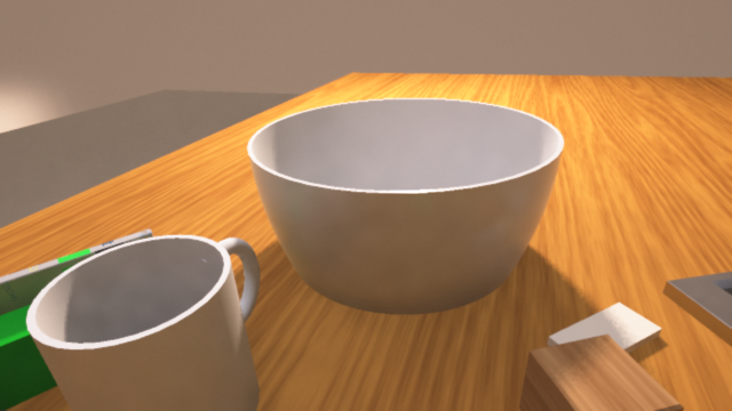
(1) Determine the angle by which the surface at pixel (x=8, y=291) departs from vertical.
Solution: 22°
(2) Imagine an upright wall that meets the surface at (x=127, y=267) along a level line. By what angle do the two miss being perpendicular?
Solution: 90°
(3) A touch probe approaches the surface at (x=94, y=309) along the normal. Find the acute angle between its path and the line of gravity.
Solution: 90°
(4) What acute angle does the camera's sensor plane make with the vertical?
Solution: 26°
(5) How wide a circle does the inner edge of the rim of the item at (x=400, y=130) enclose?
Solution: 23.8 cm
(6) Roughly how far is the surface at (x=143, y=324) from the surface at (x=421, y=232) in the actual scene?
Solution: 17.2 cm
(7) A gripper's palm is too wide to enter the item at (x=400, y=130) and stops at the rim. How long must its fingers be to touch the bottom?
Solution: 9.8 cm
